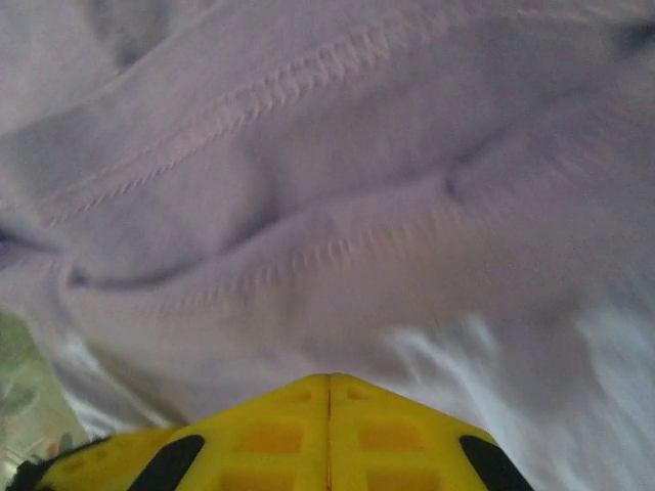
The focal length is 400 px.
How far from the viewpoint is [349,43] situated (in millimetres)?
82

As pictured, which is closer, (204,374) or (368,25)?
(368,25)

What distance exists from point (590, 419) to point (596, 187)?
61 millimetres

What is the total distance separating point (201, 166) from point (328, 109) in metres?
0.045

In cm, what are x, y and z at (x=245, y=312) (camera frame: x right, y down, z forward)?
(-2.8, 2.3, 13.0)

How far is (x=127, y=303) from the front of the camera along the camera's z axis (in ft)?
0.533

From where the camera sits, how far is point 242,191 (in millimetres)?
112

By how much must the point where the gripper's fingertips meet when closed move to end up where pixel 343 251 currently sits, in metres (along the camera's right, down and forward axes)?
(0.003, -0.033, 0.012)

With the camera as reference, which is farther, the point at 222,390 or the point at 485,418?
the point at 222,390

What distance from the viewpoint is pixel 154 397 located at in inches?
7.82

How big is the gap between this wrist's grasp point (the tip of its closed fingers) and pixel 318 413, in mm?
24

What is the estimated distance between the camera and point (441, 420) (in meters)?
0.068

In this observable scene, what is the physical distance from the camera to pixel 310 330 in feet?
0.408

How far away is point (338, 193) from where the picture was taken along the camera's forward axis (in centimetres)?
10.0

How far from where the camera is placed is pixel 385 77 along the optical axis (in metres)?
0.082

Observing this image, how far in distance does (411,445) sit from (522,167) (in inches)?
2.23

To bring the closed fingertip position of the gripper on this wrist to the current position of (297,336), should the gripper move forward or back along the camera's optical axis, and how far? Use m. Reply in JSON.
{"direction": "forward", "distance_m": 0.035}

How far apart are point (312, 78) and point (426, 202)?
0.123 ft

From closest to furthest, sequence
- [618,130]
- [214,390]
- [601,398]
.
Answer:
[618,130], [601,398], [214,390]

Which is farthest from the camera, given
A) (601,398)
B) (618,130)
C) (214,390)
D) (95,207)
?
(214,390)

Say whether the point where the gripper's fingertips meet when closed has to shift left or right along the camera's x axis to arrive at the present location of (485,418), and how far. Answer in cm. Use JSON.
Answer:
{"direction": "right", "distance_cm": 4.3}

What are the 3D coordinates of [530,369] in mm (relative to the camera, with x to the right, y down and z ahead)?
(49, 32, 99)

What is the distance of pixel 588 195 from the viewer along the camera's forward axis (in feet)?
0.247

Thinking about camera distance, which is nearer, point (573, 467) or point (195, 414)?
point (573, 467)

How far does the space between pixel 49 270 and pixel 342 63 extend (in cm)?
17.6

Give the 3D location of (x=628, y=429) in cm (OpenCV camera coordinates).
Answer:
(7.1, 4.4, 9.4)

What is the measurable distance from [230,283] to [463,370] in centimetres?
7.4
